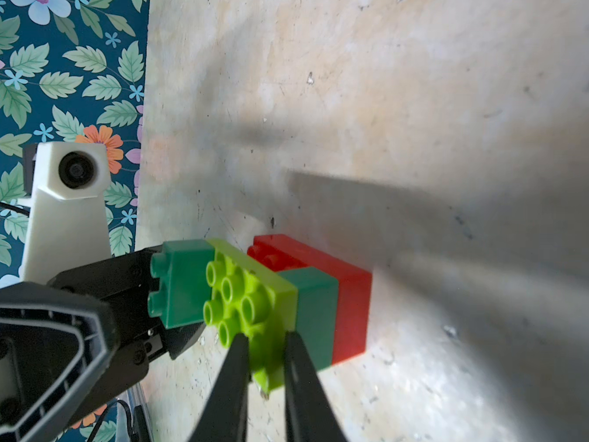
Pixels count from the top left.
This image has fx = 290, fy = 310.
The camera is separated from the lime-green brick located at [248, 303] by 3.3 inches.
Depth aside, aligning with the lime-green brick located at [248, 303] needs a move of 0.1 inches to the left and 0.8 inches up.
